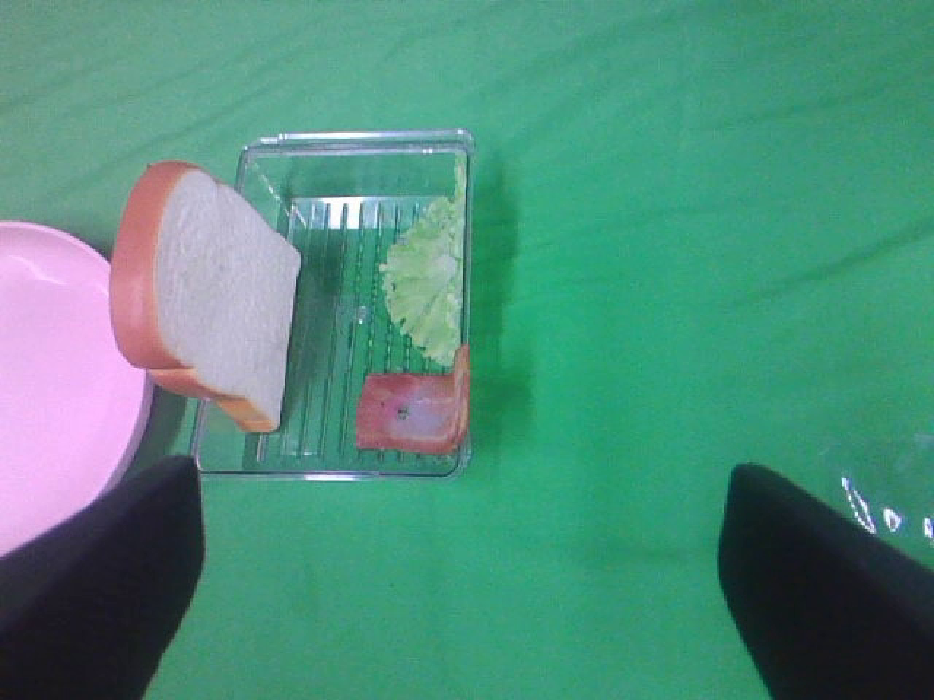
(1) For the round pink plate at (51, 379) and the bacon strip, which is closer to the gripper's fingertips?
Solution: The bacon strip
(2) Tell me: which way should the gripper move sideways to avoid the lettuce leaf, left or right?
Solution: Right
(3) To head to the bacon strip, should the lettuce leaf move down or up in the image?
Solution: Down
